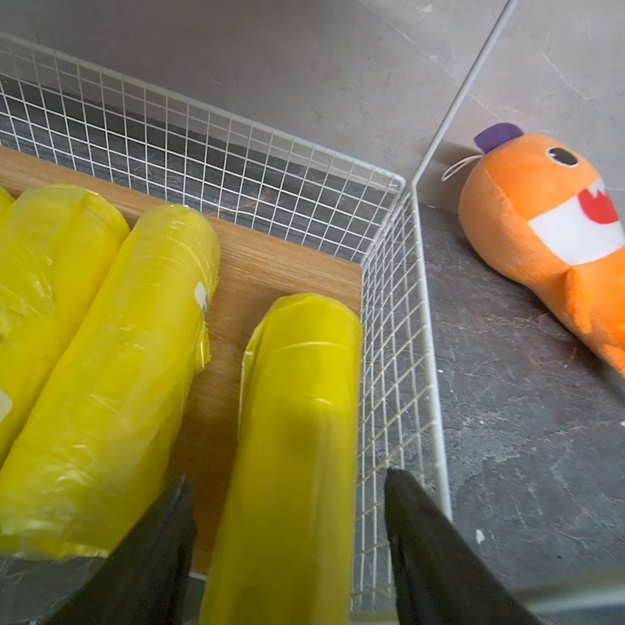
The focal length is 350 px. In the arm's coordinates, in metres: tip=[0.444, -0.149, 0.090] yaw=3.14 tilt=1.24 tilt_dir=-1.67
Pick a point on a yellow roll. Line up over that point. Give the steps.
Yellow roll: pixel (80, 476)
Going straight down, the gripper lands at: (281, 507)
Offset right in the image ~ -0.056 m
Offset up in the image ~ 0.004 m
Image right, in the arm's axes = (cos(yaw), sin(yaw)) = (cos(3.14), sin(3.14)) = (-1.000, 0.002)
Image up, in the arm's axes = (-sin(yaw), cos(yaw)) = (-0.002, -1.000)
Move = offset right * image right + offset up * image up = -0.056 * (-1.000, 0.002) + 0.004 * (-0.002, -1.000) = (0.056, -0.004) m
New position = tip + move = (0.444, -0.149) + (0.056, -0.004) = (0.500, -0.153) m
Distance to move = sqrt(0.056**2 + (-0.004)**2) = 0.056 m
Lined up before moving (within 0.02 m)? 0.056 >= 0.02, so no
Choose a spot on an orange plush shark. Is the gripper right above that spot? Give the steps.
Orange plush shark: pixel (536, 209)
Going straight down, the gripper lands at: (281, 507)
Offset right in the image ~ 0.196 m
Offset up in the image ~ 0.200 m
Image right, in the arm's axes = (cos(yaw), sin(yaw)) = (cos(3.14), sin(3.14)) = (-1.000, 0.002)
Image up, in the arm's axes = (-sin(yaw), cos(yaw)) = (-0.002, -1.000)
Move = offset right * image right + offset up * image up = 0.196 * (-1.000, 0.002) + 0.200 * (-0.002, -1.000) = (-0.196, -0.200) m
New position = tip + move = (0.444, -0.149) + (-0.196, -0.200) = (0.248, -0.349) m
Distance to move = sqrt((-0.196)**2 + (-0.200)**2) = 0.280 m
Lined up (within 0.02 m)? 0.280 >= 0.02, so no
